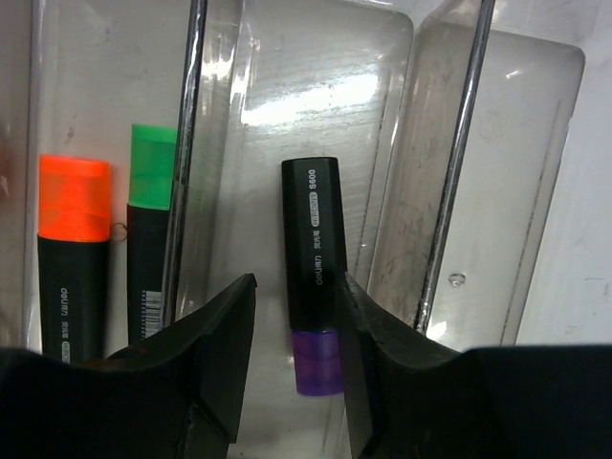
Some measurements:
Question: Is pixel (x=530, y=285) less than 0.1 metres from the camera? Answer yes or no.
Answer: no

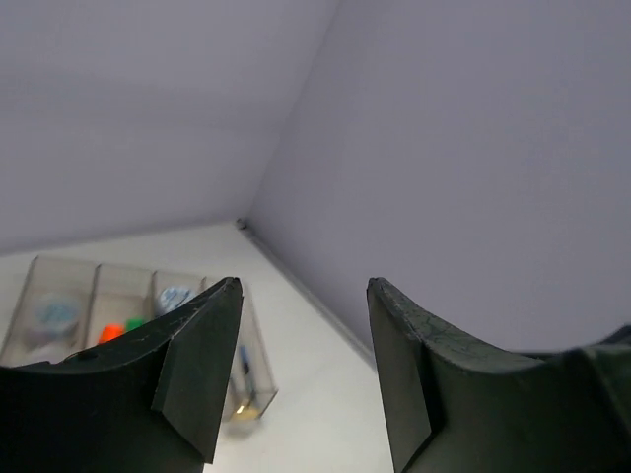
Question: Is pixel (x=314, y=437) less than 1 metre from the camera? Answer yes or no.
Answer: yes

